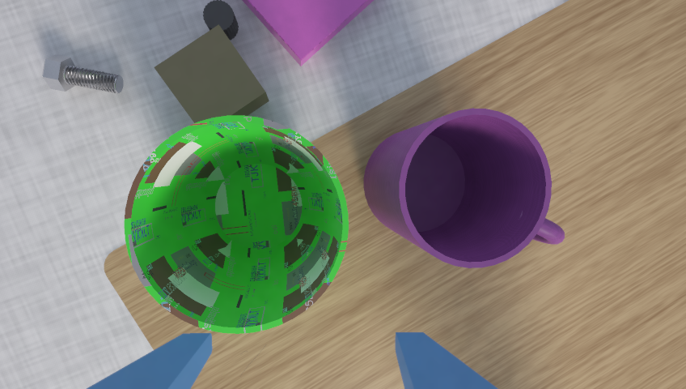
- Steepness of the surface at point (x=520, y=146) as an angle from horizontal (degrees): 90
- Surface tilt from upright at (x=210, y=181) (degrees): 23
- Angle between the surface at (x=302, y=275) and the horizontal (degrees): 84
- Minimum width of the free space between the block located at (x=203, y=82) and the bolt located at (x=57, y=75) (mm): 28
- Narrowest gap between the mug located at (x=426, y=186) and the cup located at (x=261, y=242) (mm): 25
